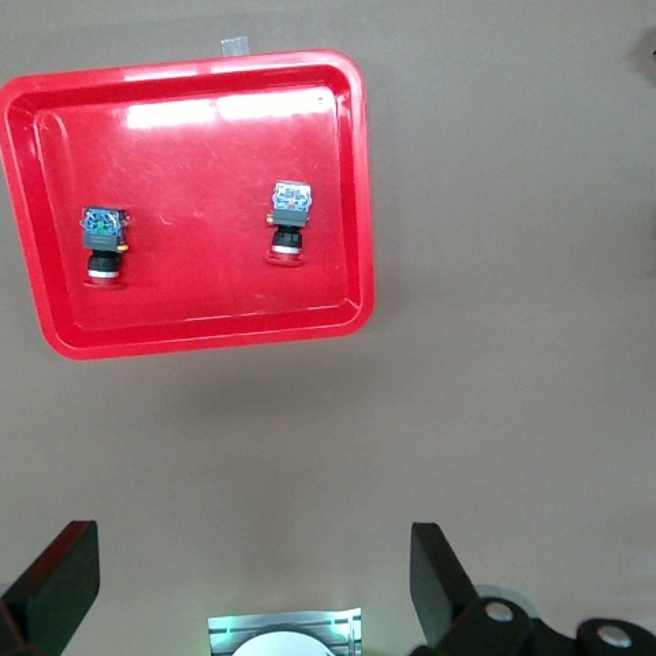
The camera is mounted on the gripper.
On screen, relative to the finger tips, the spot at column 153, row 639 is lower.
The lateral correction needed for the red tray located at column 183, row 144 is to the left.
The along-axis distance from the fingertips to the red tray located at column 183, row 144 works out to 14.1 in.
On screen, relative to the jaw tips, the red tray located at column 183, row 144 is higher.
